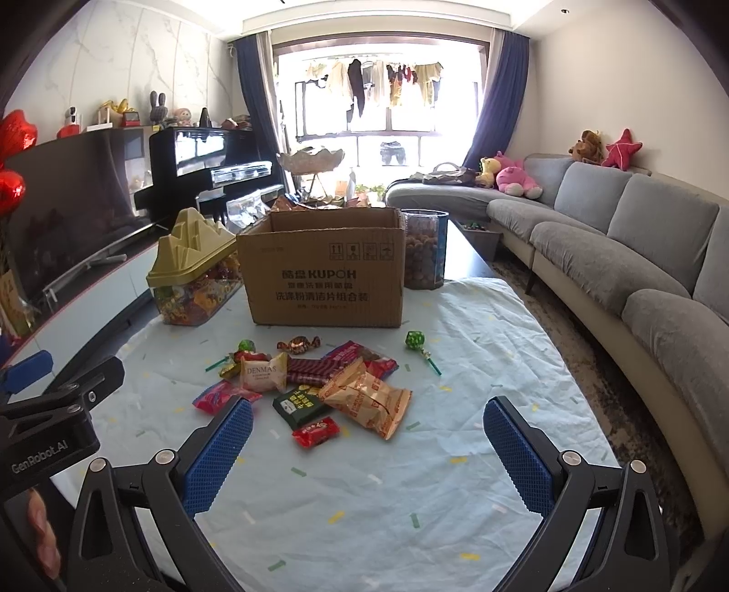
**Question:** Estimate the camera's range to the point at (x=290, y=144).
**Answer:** about 348.6 centimetres

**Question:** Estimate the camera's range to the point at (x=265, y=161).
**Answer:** about 222.0 centimetres

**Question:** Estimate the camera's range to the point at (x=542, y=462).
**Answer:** about 6.1 centimetres

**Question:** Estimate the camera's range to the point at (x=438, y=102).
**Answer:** about 275.6 centimetres

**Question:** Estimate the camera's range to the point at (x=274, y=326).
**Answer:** about 42.5 centimetres

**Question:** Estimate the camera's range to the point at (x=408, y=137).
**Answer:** about 365.3 centimetres

